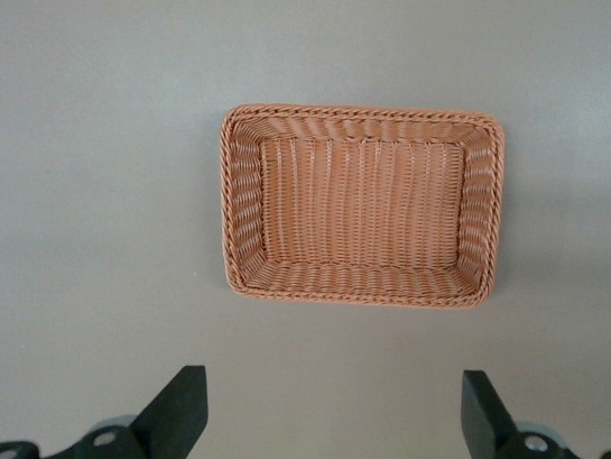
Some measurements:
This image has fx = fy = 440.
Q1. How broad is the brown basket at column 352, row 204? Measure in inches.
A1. 9.5 inches

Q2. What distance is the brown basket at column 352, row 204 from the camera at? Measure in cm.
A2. 60.0 centimeters

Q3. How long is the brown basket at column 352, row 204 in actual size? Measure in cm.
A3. 34.4 centimeters

